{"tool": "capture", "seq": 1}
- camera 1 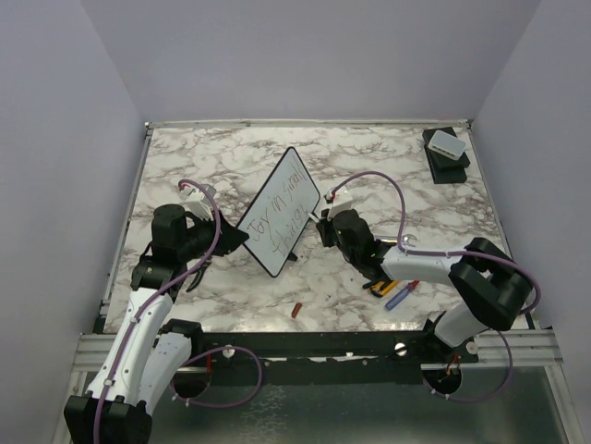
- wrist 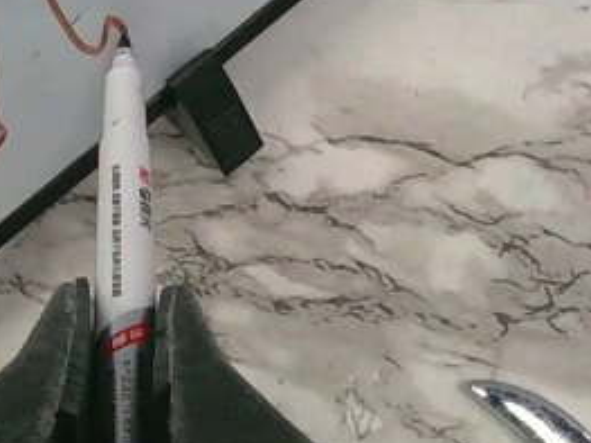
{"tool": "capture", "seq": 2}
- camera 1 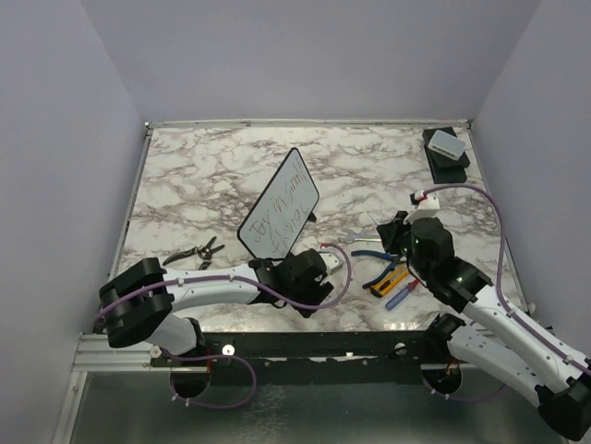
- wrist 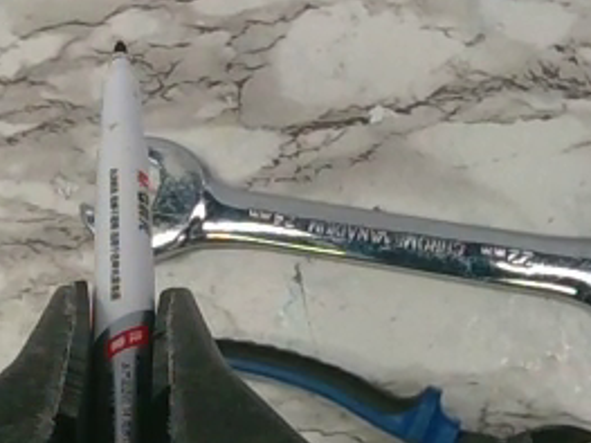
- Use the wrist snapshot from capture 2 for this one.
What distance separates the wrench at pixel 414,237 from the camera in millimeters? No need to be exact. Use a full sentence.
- The distance from the camera to the wrench at pixel 414,237 is 311 mm.
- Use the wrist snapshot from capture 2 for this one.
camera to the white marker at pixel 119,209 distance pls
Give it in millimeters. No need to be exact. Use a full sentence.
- The white marker at pixel 119,209 is at a depth of 152 mm.
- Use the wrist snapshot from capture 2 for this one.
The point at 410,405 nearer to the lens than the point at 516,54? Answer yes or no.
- yes
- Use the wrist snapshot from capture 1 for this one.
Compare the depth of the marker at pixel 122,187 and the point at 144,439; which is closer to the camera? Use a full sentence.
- Comparing the marker at pixel 122,187 and the point at 144,439, the smaller distance from the camera belongs to the point at 144,439.
